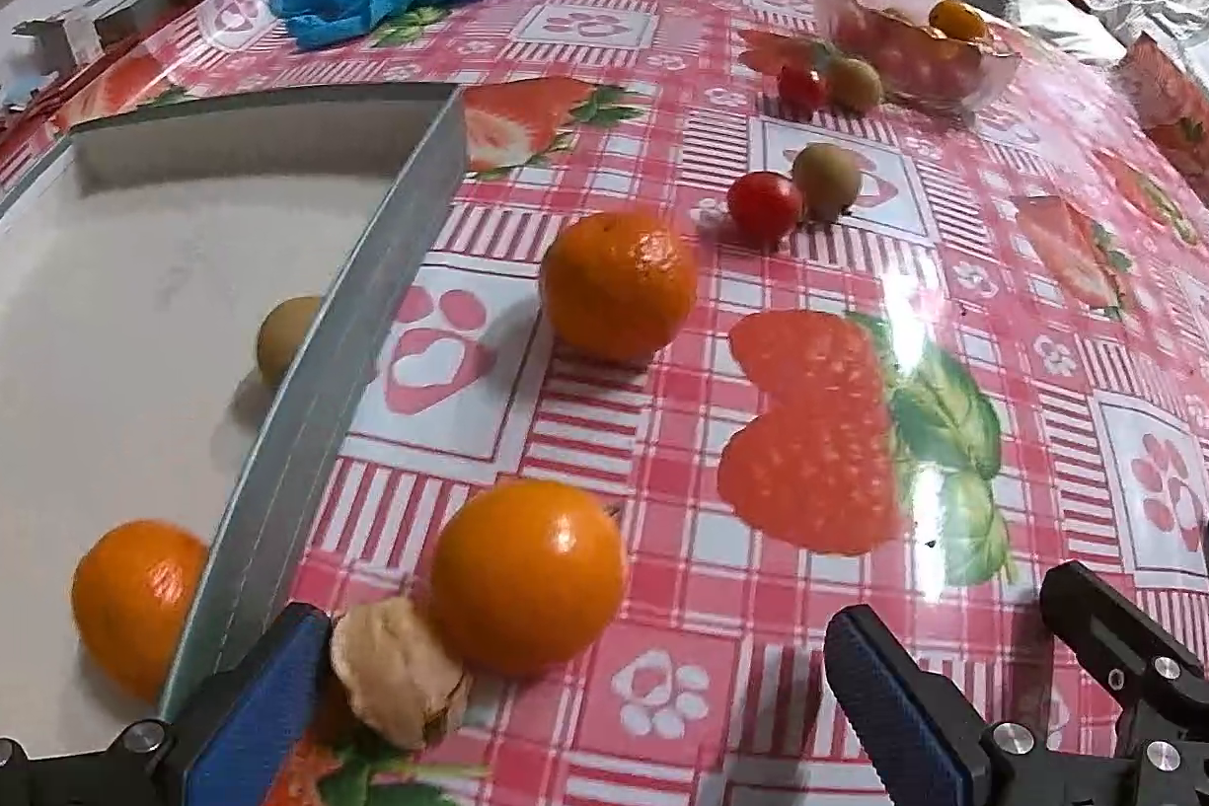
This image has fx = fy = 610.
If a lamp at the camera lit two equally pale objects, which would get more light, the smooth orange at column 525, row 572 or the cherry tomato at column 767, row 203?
the smooth orange
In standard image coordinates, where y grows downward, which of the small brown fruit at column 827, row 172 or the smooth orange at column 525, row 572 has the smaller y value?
the small brown fruit
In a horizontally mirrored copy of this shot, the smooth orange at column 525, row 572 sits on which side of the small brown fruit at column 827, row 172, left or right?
right
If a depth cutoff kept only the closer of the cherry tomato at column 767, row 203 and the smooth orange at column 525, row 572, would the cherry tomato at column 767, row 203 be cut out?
yes
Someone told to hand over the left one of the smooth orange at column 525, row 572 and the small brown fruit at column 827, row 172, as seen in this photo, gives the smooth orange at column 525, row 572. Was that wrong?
no
